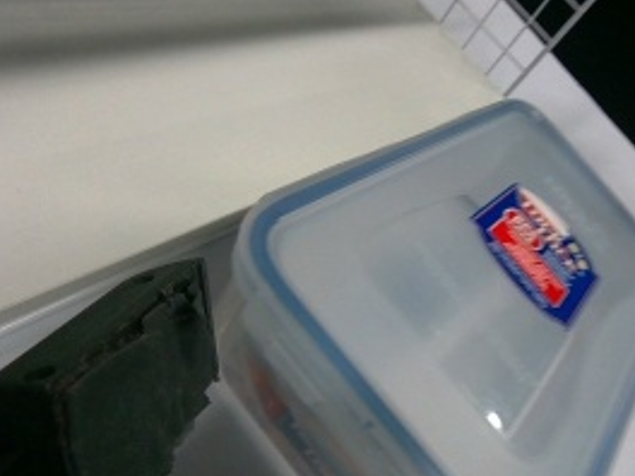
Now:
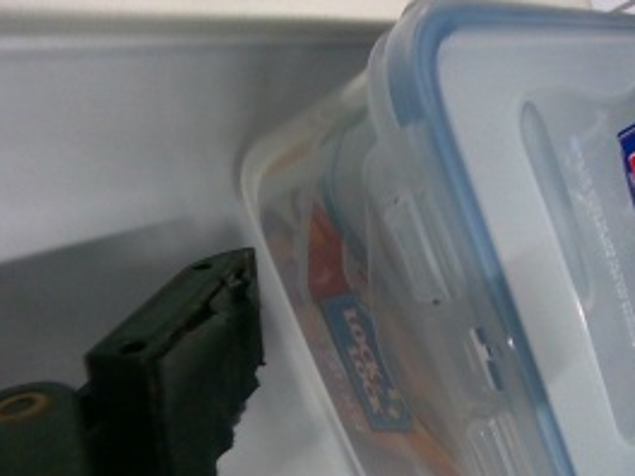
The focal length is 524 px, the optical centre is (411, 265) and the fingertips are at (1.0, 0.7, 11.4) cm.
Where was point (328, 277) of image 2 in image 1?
[272, 403]
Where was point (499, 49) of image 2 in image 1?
[328, 208]
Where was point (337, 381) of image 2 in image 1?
out of view
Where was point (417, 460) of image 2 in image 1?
out of view
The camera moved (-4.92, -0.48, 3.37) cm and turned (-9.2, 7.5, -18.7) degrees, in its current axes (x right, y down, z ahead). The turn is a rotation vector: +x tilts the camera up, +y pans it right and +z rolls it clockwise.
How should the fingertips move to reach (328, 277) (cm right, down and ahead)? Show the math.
Same point in image 1: (272, 403)
Lens distortion: small
Without the rotation = (272, 403) rotated by (9.2, -7.5, 18.7) degrees = (176, 258)
Parallax in x = 176 - 328 = -152 px
Pixels from centre = 176 - 411 = -235 px
Depth = (focal length · move right - pixels from centre · move ahead) / parallax = (524 · (-4.92) - (-235) · 3.37) / (-152) = (-2578.08 - (-791.95)) / (-152) = -1786.13 / (-152) = 11.8 cm
Right of the camera = (x - centre x) · depth / focal length = (328 - 411) · 11.8 / 524 = -1.9 cm
Down from the camera = (y - centre y) · depth / focal length = (277 - 265) · 11.8 / 524 = 0.3 cm
From the fingertips = (right, down, depth) - fingertips = (-1.9, 0.3, 11.8) - (1.0, 0.7, 11.4) = (-2.9, -0.4, 0.4) cm
Would closing now pinch that exact spot? maybe
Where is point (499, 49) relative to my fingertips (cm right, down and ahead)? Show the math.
Same point in image 1: (328, 208)
Lens distortion: small
Without the rotation = (328, 208) rotated by (9.2, -7.5, 18.7) degrees = (291, 82)
Parallax in x = 291 - 499 = -208 px
Pixels from centre = 291 - 411 = -120 px
Depth = (focal length · move right - pixels from centre · move ahead) / parallax = (524 · (-4.92) - (-120) · 3.37) / (-208) = (-2578.08 - (-404.4)) / (-208) = -2173.68 / (-208) = 10.5 cm
Right of the camera = (x - centre x) · depth / focal length = (499 - 411) · 10.5 / 524 = 1.8 cm
Down from the camera = (y - centre y) · depth / focal length = (49 - 265) · 10.5 / 524 = -4.3 cm
From the fingertips = (right, down, depth) - fingertips = (1.8, -4.3, 10.5) - (1.0, 0.7, 11.4) = (0.8, -5.0, -0.9) cm
Would closing now pinch that exact spot? no
